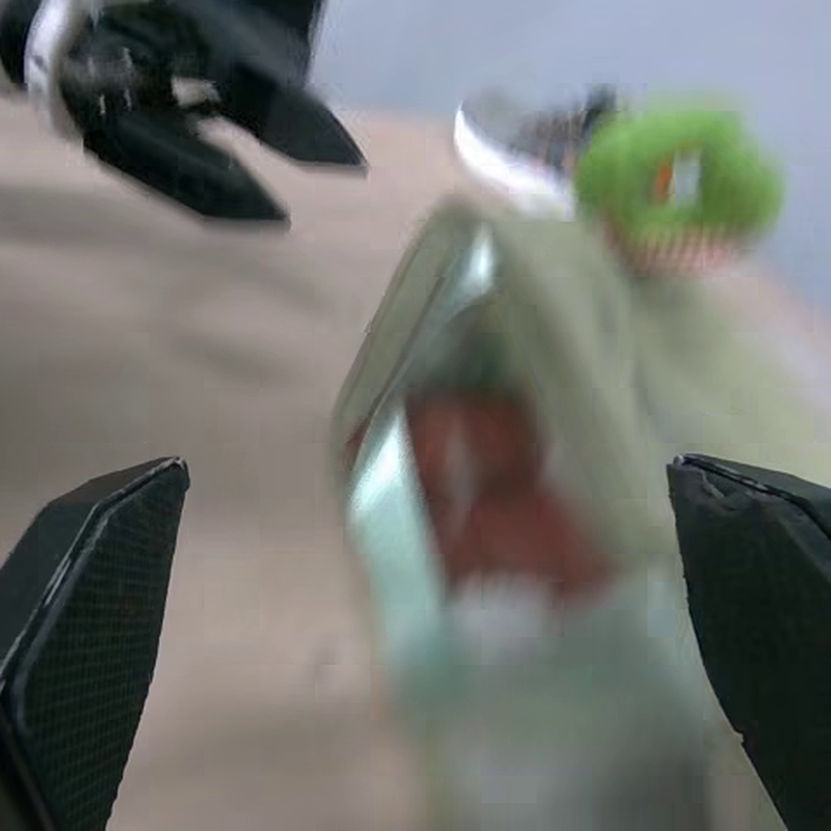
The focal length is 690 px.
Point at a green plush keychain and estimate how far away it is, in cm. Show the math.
Position in the image: (679, 186)
Edges: (620, 115), (734, 254)
Size in the image = √((734 - 620)² + (254 - 115)²) = 180 px
Real size ≈ 6.8 cm
Depth = focal length · real size / size in the image = 690 · 6.8 / 180 = 26.1 cm
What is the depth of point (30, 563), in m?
0.068
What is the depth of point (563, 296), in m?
0.231
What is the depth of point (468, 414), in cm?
26.6
